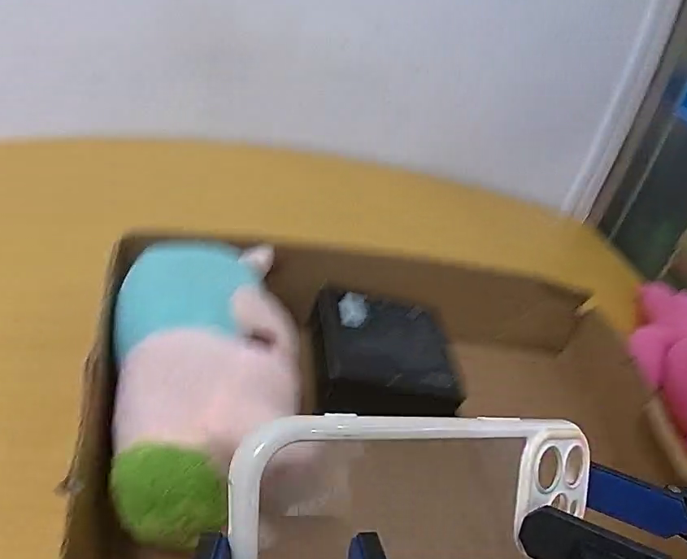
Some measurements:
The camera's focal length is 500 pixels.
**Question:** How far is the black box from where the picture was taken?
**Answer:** 13.4 in

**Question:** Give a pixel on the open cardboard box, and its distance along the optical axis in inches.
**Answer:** (521,320), 18.3 in

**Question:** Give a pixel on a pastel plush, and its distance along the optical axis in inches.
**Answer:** (197,378), 8.5 in

